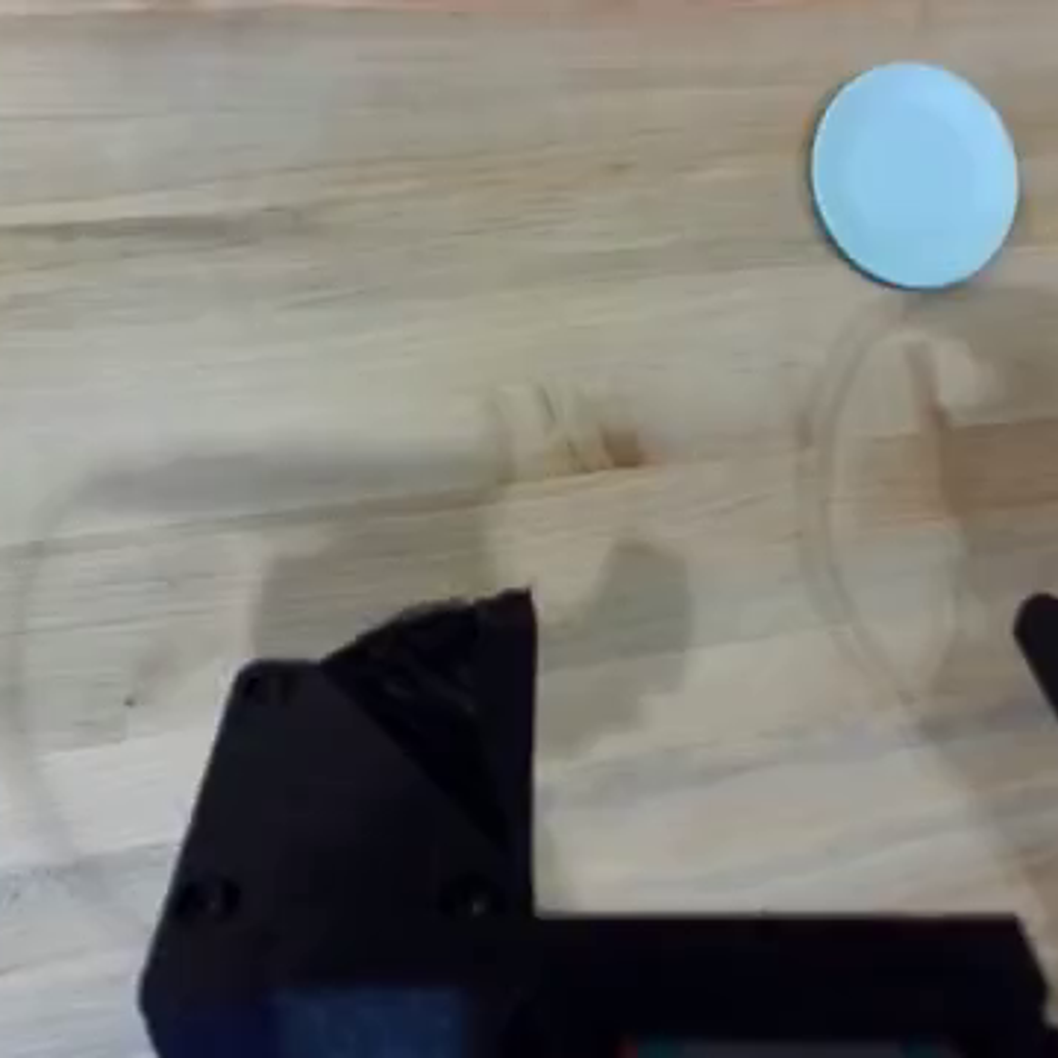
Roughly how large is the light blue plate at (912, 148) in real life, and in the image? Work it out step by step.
Real size: about 11.3 cm
Opposite edges: (915, 66), (915, 286)
Size in pixels = 286 - 66 = 220 px
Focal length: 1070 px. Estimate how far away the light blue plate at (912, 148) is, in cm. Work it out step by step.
Distance from the camera = focal length * real size / size in pixels = 1070 * 11.3 / 220 = 55.0 cm
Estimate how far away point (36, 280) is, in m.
0.467
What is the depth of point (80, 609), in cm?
46.8
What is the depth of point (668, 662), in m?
0.522
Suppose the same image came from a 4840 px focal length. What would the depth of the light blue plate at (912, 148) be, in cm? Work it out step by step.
Distance from the camera = focal length * real size / size in pixels = 4840 * 11.3 / 220 = 248.6 cm
